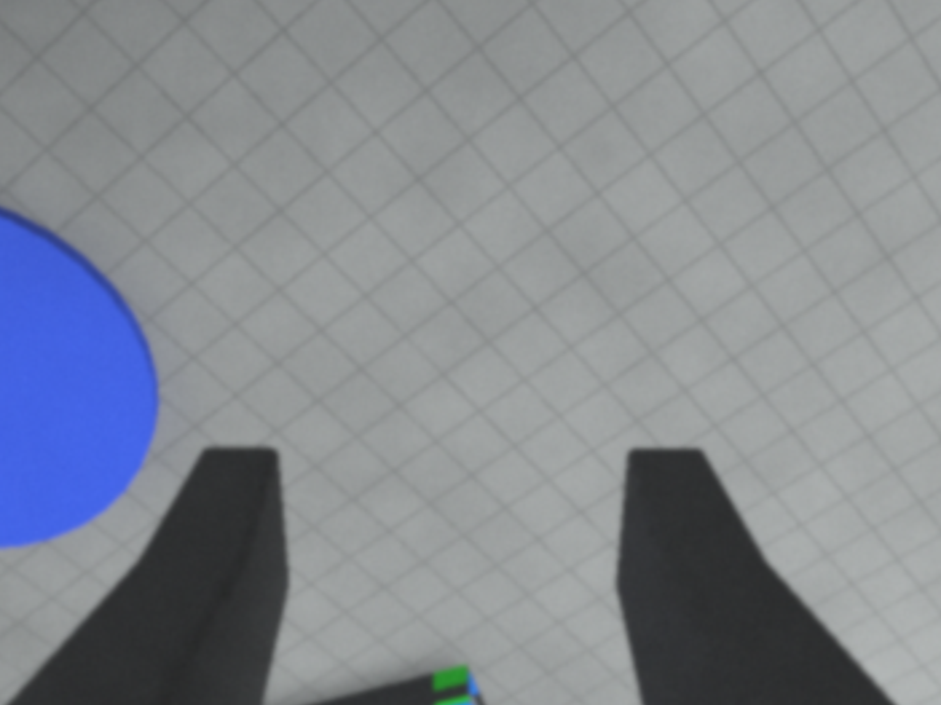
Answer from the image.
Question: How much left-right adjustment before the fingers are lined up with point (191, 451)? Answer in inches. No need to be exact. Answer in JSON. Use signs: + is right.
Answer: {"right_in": -2}

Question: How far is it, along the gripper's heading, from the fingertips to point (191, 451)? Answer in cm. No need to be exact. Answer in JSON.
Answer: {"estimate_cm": 9}

